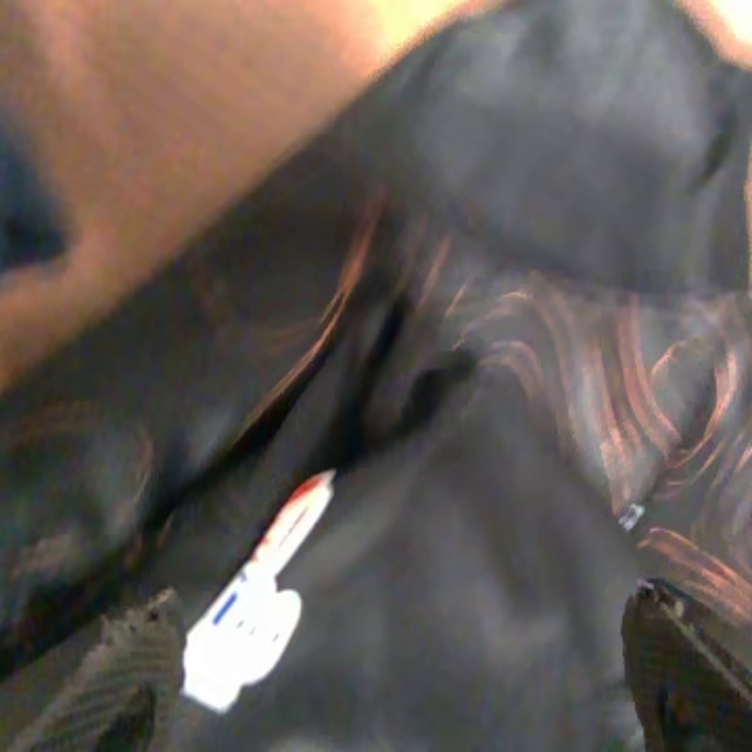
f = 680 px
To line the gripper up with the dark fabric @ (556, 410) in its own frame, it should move 5.4 centimetres right and 4.5 centimetres down.
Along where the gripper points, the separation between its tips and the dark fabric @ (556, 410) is 14.1 centimetres.
